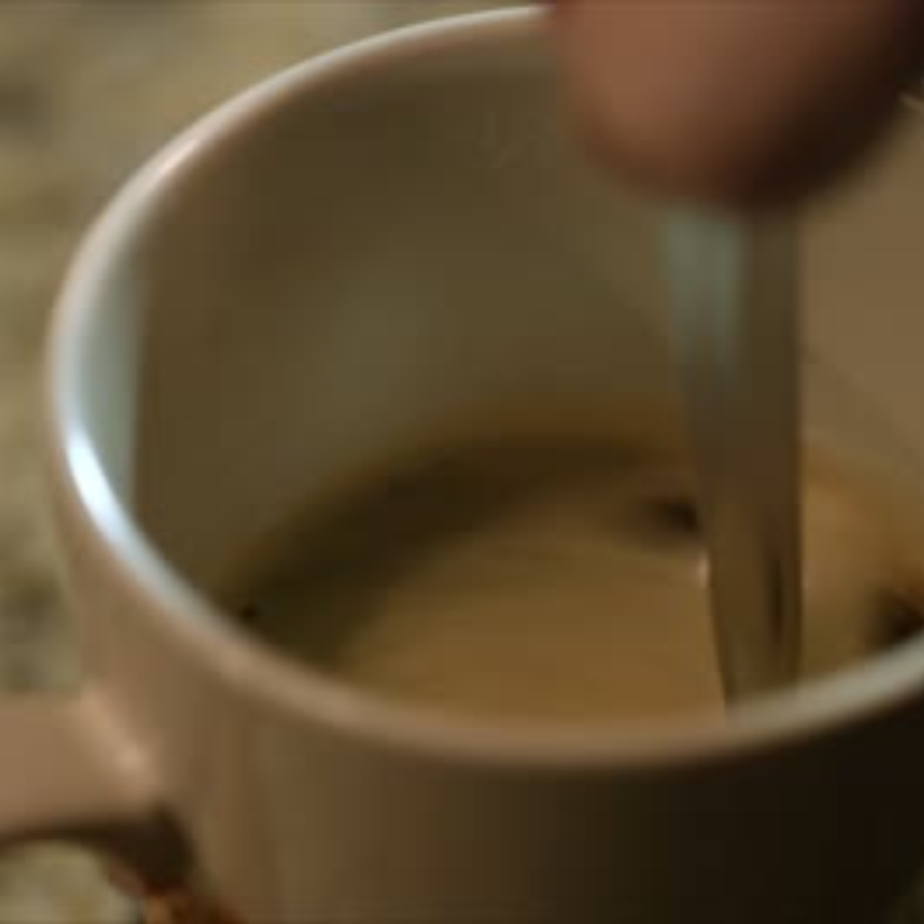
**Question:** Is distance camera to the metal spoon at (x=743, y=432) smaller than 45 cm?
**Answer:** Yes.

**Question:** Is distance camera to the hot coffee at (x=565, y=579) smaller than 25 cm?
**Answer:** No.

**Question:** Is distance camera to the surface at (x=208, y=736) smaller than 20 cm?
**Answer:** No.

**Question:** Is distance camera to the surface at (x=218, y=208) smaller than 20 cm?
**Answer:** No.

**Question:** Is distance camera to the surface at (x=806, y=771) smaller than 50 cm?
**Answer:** Yes.

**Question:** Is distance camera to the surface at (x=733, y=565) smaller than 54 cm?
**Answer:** Yes.

